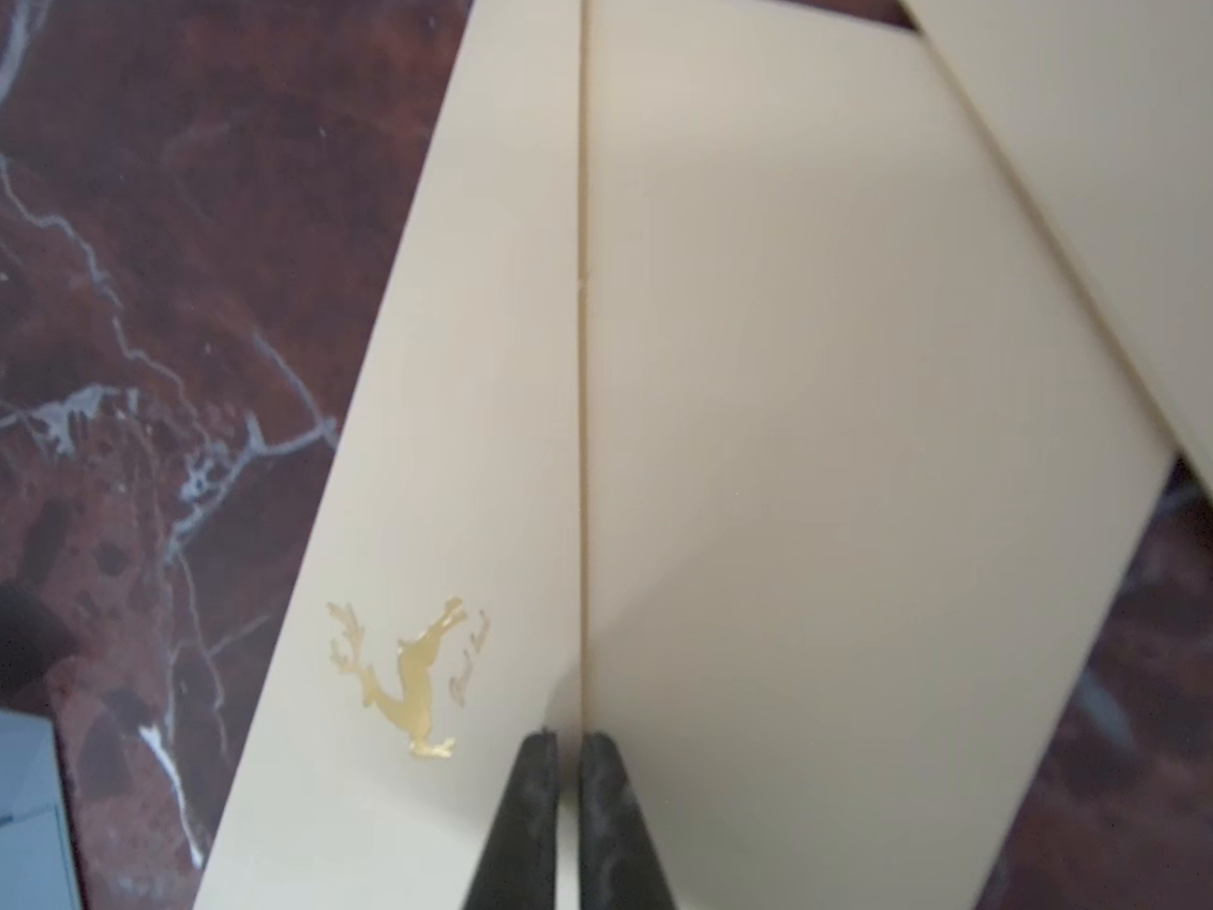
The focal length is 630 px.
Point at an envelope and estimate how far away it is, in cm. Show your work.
Location: (753, 463)
Opposite edges: (342, 433), (1082, 661)
Apparent size = √((1082 - 342)² + (661 - 433)²) = 774 px
Actual size ≈ 11.2 cm
Depth = focal length × actual size / apparent size = 630 × 11.2 / 774 = 9.1 cm
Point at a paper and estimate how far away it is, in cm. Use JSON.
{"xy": [1201, 28], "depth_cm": 7.5}
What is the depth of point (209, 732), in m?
0.119
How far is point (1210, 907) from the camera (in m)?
0.077
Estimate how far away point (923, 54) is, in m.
0.085
